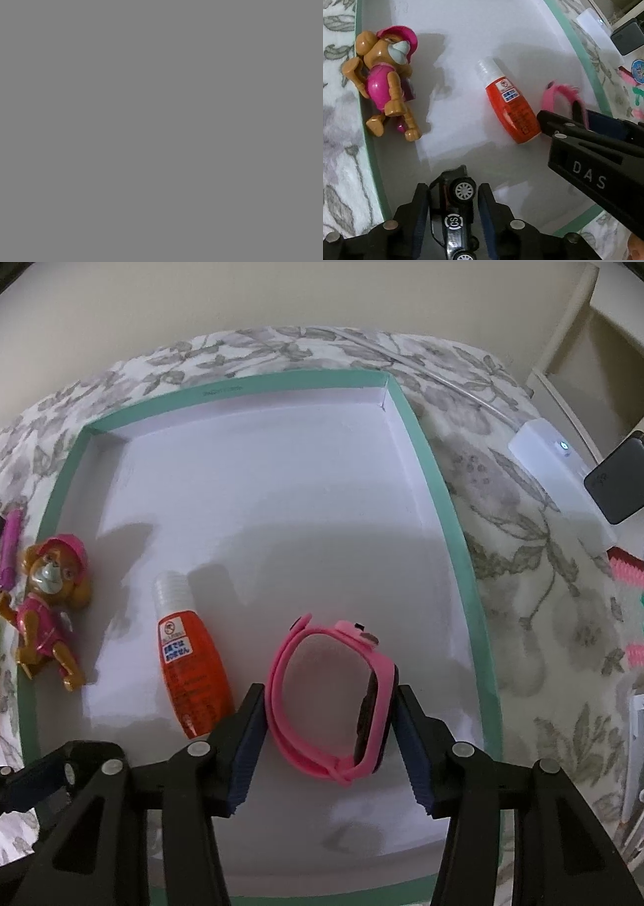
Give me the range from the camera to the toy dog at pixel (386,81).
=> About 94 mm.
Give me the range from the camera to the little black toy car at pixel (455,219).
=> About 97 mm.
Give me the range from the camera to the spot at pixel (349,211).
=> About 101 mm.
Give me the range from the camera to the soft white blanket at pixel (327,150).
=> About 104 mm.
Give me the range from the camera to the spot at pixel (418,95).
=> About 137 mm.
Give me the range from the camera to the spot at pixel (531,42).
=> About 197 mm.
